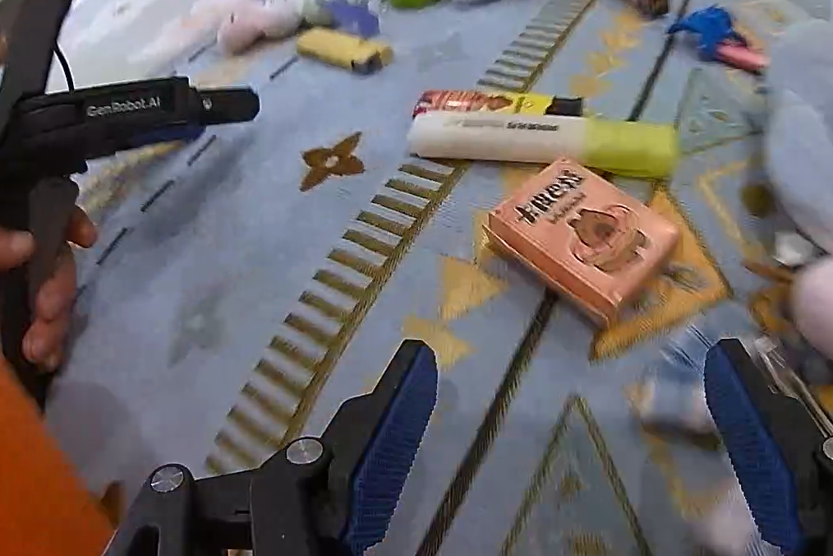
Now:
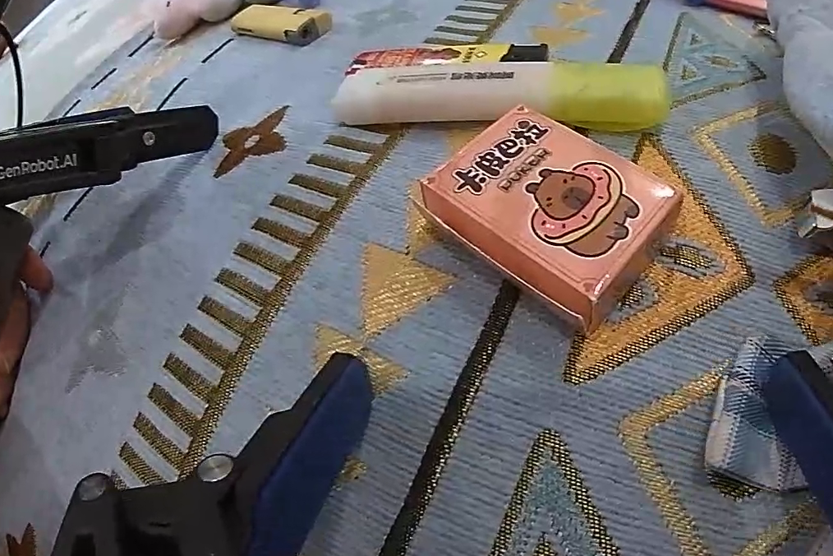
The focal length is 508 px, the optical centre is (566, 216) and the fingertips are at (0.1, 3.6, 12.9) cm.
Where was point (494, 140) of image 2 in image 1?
[544, 184]
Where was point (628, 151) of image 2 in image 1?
[643, 195]
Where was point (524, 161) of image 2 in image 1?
[567, 202]
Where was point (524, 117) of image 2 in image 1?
[566, 167]
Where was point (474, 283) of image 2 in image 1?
[525, 287]
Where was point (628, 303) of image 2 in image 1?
[638, 308]
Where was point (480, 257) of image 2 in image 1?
[532, 270]
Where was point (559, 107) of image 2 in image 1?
[592, 156]
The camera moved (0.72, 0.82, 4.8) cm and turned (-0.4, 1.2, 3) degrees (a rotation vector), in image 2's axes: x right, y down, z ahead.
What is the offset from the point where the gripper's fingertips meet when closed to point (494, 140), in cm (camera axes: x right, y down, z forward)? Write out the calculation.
In image 1: (544, 184)
Lens distortion: small
Without the rotation = (544, 184) rotated by (0.4, -1.2, -3) degrees = (532, 182)
Disparity in y = 182 - 140 = 42 px
Pixels from centre = 182 - 216 = -34 px
Depth = (focal length * move down - pixels from centre * move ahead) / disparity = (508 * 0.82 - (-34) * 4.8) / 42 = (416.56 - (-163.2)) / 42 = 579.76 / 42 = 13.8 cm
Right of the camera = (x - centre x) * depth / focal length = (494 - 566) * 13.8 / 508 = -2.0 cm
Down from the camera = (y - centre y) * depth / focal length = (140 - 216) * 13.8 / 508 = -2.1 cm
Offset = (right, down, depth) - fingertips = (-2.0, -2.1, 13.8) - (0.1, 3.6, 12.9) = (-2.1, -5.7, 0.9) cm
Between the fingers? no
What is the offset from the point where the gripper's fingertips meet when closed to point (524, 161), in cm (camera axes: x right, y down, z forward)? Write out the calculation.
In image 1: (567, 202)
Lens distortion: small
Without the rotation = (567, 202) rotated by (0.4, -1.2, -3) degrees = (556, 199)
Disparity in y = 199 - 161 = 38 px
Pixels from centre = 199 - 216 = -17 px
Depth = (focal length * move down - pixels from centre * move ahead) / disparity = (508 * 0.82 - (-17) * 4.8) / 38 = (416.56 - (-81.6)) / 38 = 498.16 / 38 = 13.1 cm
Right of the camera = (x - centre x) * depth / focal length = (524 - 566) * 13.1 / 508 = -1.1 cm
Down from the camera = (y - centre y) * depth / focal length = (161 - 216) * 13.1 / 508 = -1.4 cm
Offset = (right, down, depth) - fingertips = (-1.1, -1.4, 13.1) - (0.1, 3.6, 12.9) = (-1.2, -5.0, 0.2) cm
Between the fingers? no
